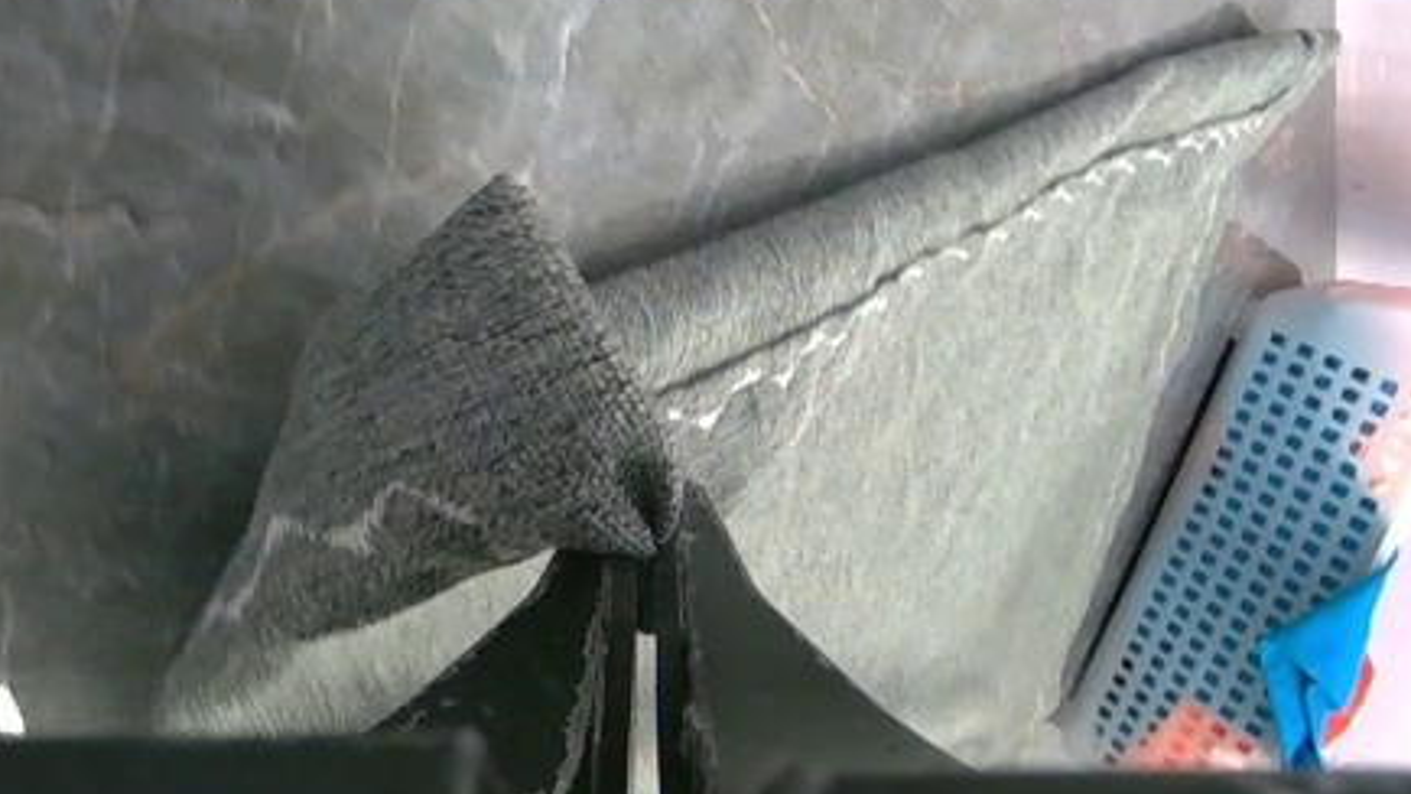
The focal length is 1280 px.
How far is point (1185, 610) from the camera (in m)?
0.65
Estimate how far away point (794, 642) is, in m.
0.10
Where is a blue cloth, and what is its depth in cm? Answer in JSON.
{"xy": [1311, 658], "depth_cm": 56.4}
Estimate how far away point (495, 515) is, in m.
0.13
